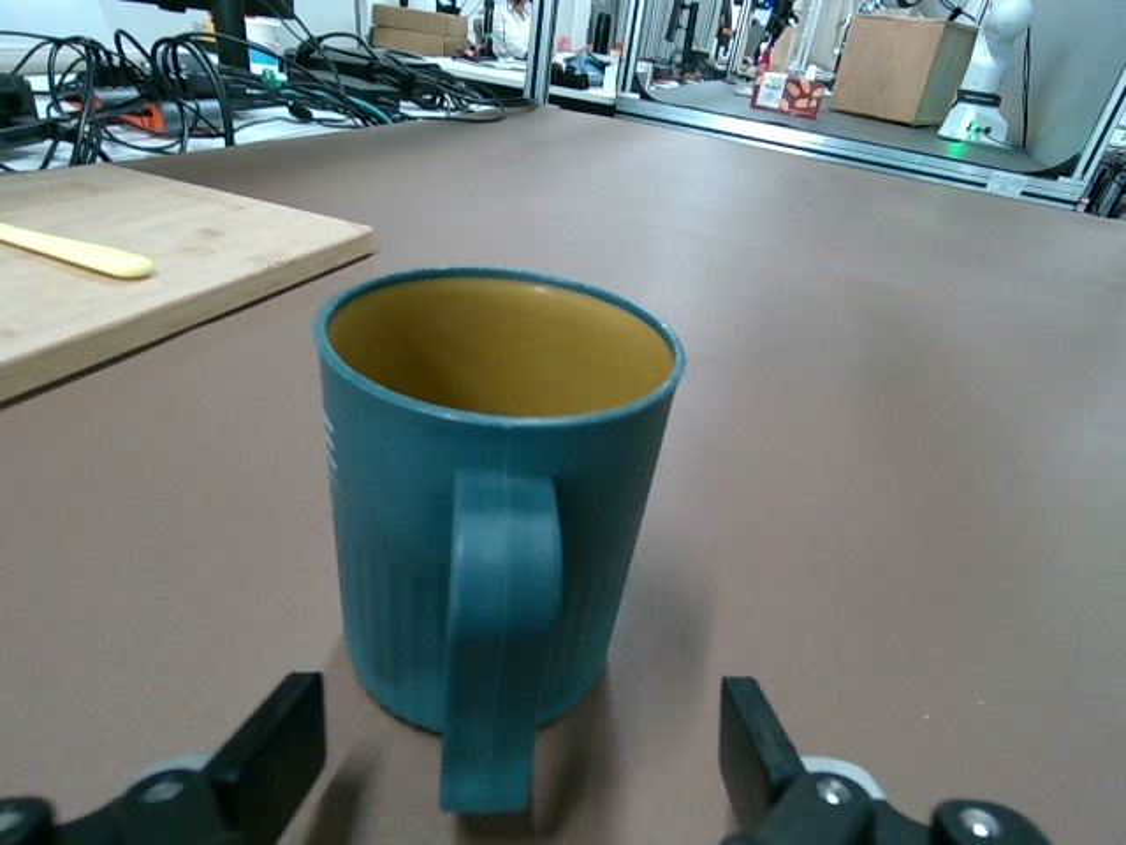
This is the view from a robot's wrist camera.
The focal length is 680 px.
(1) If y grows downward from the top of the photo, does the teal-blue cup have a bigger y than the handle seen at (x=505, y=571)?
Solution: No
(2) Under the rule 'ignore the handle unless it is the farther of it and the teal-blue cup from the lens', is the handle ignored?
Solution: Yes
